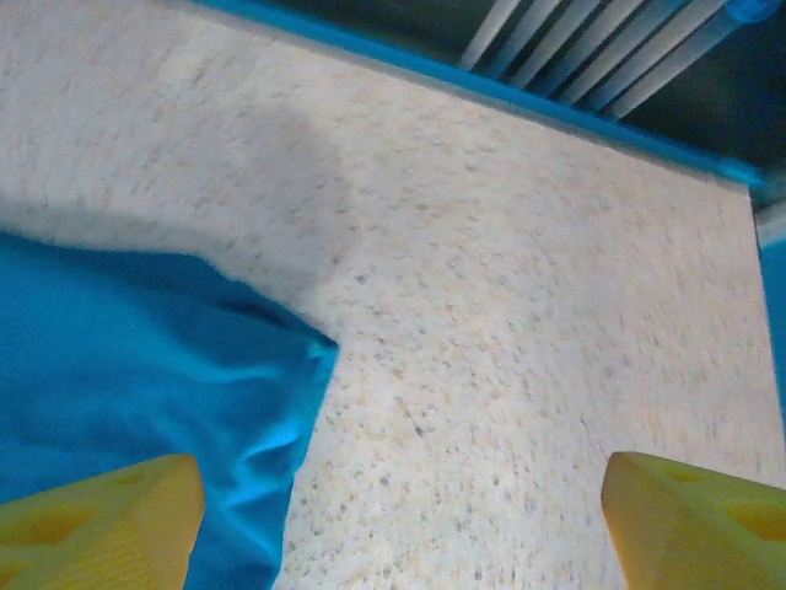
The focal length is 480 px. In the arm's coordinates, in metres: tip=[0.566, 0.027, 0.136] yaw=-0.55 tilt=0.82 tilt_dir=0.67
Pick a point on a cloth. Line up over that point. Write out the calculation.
Cloth: at (138, 357)
Going straight down, the gripper lands at: (306, 464)
Offset right in the picture ≈ -0.065 m
Offset up in the picture ≈ 0.039 m
Picture right, in the arm's axes = (cos(yaw), sin(yaw)) = (cos(-0.55), sin(-0.55)) = (0.853, -0.523)
Picture up, in the arm's axes = (-sin(yaw), cos(yaw)) = (0.523, 0.853)
Move = offset right × picture right + offset up × picture up = -0.065 × (0.853, -0.523) + 0.039 × (0.523, 0.853) = (-0.035, 0.067) m
Target = tip + move = (0.566, 0.027) + (-0.035, 0.067) = (0.531, 0.094) m
Length of the move = √((-0.035)² + 0.067²) = 0.076 m
Already lined up (within 0.02 m)? 0.076 ≥ 0.02, so no
